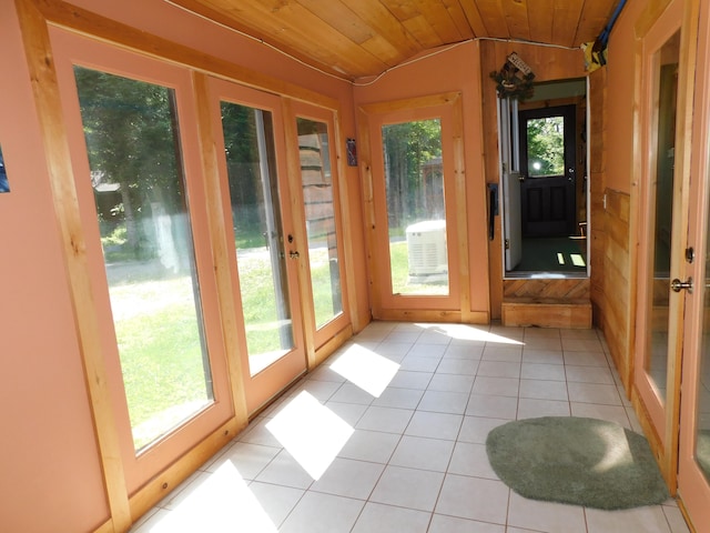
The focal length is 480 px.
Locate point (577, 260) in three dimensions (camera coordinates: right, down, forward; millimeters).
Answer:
(2683, -74, 5820)

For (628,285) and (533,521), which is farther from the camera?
(628,285)

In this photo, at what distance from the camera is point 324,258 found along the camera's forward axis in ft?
13.3

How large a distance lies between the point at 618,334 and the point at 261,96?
2.81 meters

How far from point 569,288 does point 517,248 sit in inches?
46.4

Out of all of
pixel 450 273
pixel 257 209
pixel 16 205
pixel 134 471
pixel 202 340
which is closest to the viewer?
pixel 16 205

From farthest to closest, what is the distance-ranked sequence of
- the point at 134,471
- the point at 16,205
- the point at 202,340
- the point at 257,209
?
the point at 257,209 > the point at 202,340 > the point at 134,471 > the point at 16,205

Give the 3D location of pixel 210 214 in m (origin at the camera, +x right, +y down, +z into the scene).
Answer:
(-0.80, -0.28, 2.65)

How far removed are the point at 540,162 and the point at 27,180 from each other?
7.29m

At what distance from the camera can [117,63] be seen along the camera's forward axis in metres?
2.10

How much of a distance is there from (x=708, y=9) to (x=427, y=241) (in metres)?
3.15

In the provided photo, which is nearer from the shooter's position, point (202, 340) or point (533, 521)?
point (533, 521)

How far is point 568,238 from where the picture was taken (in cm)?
744

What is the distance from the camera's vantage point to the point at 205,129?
2.62 meters

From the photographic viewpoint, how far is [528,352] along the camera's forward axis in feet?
12.2

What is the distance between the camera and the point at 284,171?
3418 millimetres

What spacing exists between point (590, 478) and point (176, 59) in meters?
2.77

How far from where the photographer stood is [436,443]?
2.56m

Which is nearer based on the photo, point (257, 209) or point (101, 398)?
point (101, 398)

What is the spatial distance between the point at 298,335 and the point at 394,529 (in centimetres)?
180

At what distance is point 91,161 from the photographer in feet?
6.63

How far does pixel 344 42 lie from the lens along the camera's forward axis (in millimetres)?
3498

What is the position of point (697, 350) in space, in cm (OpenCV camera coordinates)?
(124, 30, 174)
